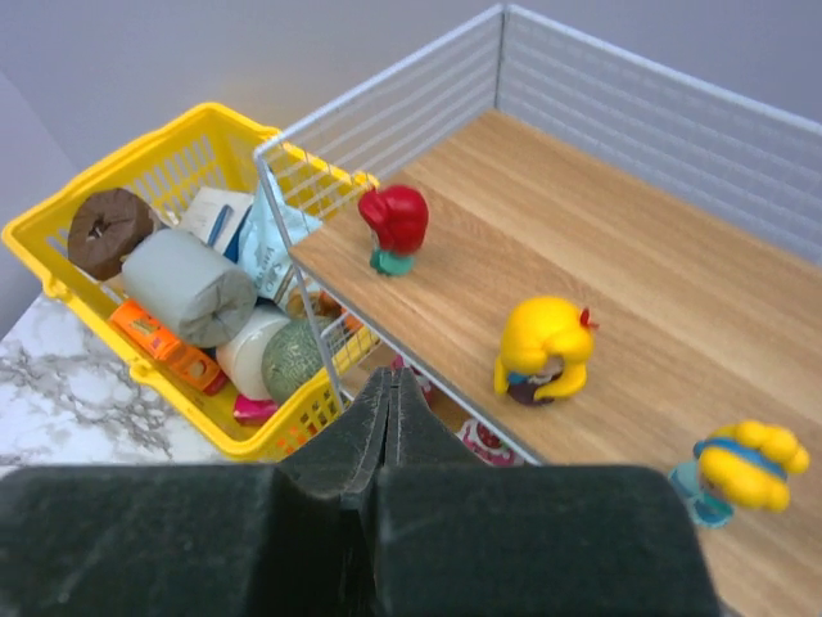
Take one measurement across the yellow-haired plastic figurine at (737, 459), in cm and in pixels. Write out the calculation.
Real size ≈ 2.7 cm
Edges: (729, 427), (749, 507)
Apparent size = √((749 − 729)² + (507 − 427)²) = 82 px
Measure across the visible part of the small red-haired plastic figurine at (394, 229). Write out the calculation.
Real size ≈ 2.8 cm
Edges: (373, 234), (427, 223)
Apparent size = √((427 − 373)² + (234 − 223)²) = 55 px
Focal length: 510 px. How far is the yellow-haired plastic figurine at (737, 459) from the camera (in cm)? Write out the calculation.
Distance from the camera = focal length × real size / apparent size = 510 × 2.7 / 82 = 16.8 cm
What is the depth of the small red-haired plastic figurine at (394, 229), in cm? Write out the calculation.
Distance from the camera = focal length × real size / apparent size = 510 × 2.8 / 55 = 26.0 cm
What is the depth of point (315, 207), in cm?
68.4
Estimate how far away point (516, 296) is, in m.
0.27
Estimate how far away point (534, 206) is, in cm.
31.0
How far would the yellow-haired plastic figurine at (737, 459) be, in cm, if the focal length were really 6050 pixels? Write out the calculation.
Distance from the camera = focal length × real size / apparent size = 6050 × 2.7 / 82 = 199.2 cm
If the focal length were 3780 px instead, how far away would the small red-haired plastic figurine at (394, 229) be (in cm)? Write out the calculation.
Distance from the camera = focal length × real size / apparent size = 3780 × 2.8 / 55 = 192.4 cm
